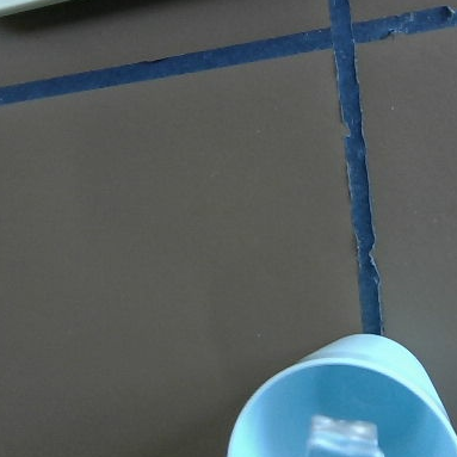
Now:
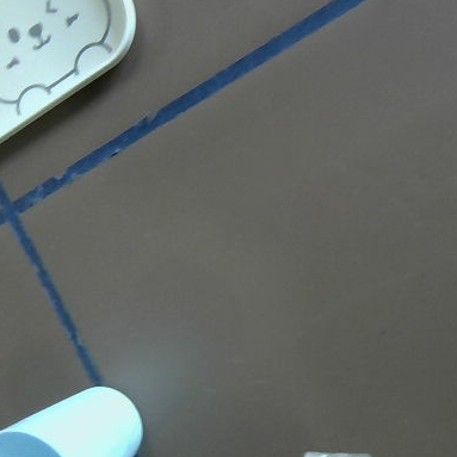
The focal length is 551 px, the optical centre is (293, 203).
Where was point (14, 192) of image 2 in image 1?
[364, 10]
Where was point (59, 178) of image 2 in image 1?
[452, 12]
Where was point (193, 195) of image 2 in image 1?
out of view
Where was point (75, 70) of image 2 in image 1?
out of view
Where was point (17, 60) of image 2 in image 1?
out of view
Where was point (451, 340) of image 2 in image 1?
out of view
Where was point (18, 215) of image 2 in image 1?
[355, 44]
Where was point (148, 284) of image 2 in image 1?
out of view
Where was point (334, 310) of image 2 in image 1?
out of view
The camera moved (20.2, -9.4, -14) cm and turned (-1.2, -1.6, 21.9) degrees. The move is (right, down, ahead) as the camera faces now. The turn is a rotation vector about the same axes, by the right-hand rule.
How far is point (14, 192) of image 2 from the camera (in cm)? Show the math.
Match in image 1: (364, 10)
Lens distortion: small
With the camera's turn undone = (364, 10) rotated by (1.2, 1.6, -21.9) degrees = (300, -19)
Disparity in x = 300 - 14 = 286 px
Pixels from centre = 300 - 293 = 7 px
Depth = (focal length * move right - pixels from centre * move ahead) / disparity = (551 * 20.2 - 7 * (-14)) / 286 = (11130.2 - (-98)) / 286 = 11228.2 / 286 = 39.3 cm
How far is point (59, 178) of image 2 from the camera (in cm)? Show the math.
Match in image 1: (452, 12)
Lens distortion: small
With the camera's turn undone = (452, 12) rotated by (1.2, 1.6, -21.9) degrees = (383, -51)
Disparity in x = 383 - 59 = 324 px
Pixels from centre = 383 - 293 = 90 px
Depth = (focal length * move right - pixels from centre * move ahead) / disparity = (551 * 20.2 - 90 * (-14)) / 324 = (11130.2 - (-1260)) / 324 = 12390.2 / 324 = 38.2 cm
